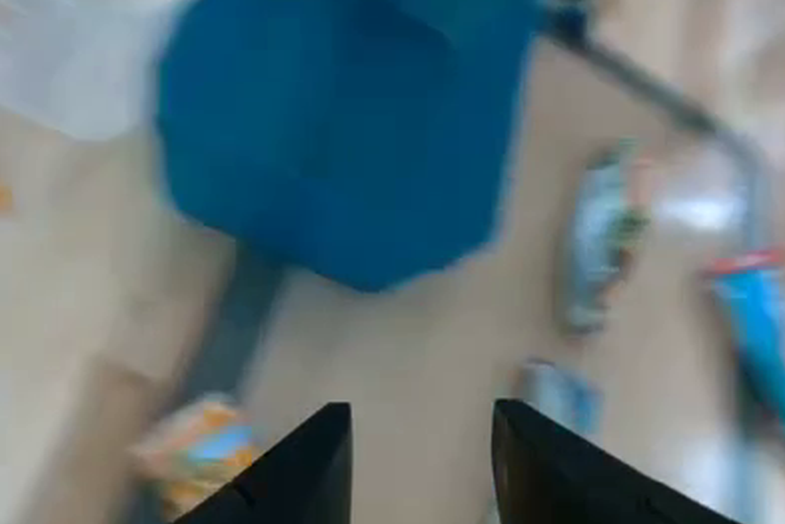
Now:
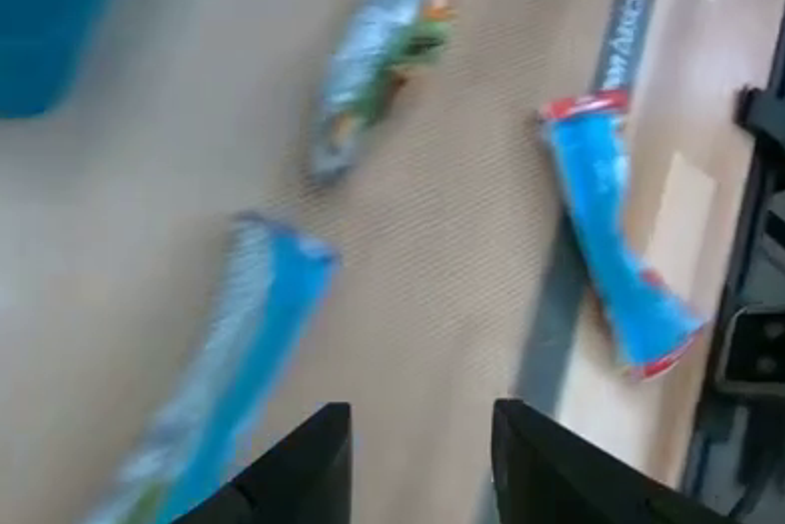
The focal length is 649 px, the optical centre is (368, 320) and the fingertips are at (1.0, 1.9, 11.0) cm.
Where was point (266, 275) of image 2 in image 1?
[562, 404]
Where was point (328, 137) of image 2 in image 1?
[590, 297]
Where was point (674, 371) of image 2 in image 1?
out of view
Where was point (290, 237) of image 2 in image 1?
[568, 373]
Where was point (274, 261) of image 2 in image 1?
[567, 393]
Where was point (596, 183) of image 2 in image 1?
[765, 321]
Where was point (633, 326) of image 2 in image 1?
out of view
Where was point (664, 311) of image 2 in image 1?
out of view
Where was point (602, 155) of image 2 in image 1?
[767, 300]
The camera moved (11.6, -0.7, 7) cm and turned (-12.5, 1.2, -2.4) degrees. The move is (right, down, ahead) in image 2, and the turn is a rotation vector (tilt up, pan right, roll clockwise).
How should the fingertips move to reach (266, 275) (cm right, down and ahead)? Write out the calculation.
Same point in image 1: (562, 404)
Lens distortion: small
With the camera's turn undone = (562, 404) rotated by (12.5, -1.2, 2.4) degrees = (546, 269)
Parallax in x = 546 - 266 = 280 px
Pixels from centre = 546 - 368 = 178 px
Depth = (focal length · move right - pixels from centre · move ahead) / parallax = (649 · 11.6 - 178 · 7) / 280 = (7528.4 - 1246) / 280 = 6282.4 / 280 = 22.4 cm
Right of the camera = (x - centre x) · depth / focal length = (266 - 368) · 22.4 / 649 = -3.5 cm
Down from the camera = (y - centre y) · depth / focal length = (275 - 320) · 22.4 / 649 = -1.6 cm
From the fingertips = (right, down, depth) - fingertips = (-3.5, -1.6, 22.4) - (1.0, 1.9, 11.0) = (-4.5, -3.5, 11.4) cm
Between the fingers? no
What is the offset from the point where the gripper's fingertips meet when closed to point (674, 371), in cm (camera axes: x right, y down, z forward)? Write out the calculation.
Same point in image 1: out of view, so can't triangulate
Estimated depth ≈ 32.5 cm
Right of the camera = (x - centre x) · depth / focal length = (674 - 368) · 32.5 / 649 = 15.3 cm
Down from the camera = (y - centre y) · depth / focal length = (371 - 320) · 32.5 / 649 = 2.6 cm
From the fingertips = (right, down, depth) - fingertips = (15.3, 2.6, 32.5) - (1.0, 1.9, 11.0) = (14.3, 0.7, 21.5) cm
Between the fingers? no
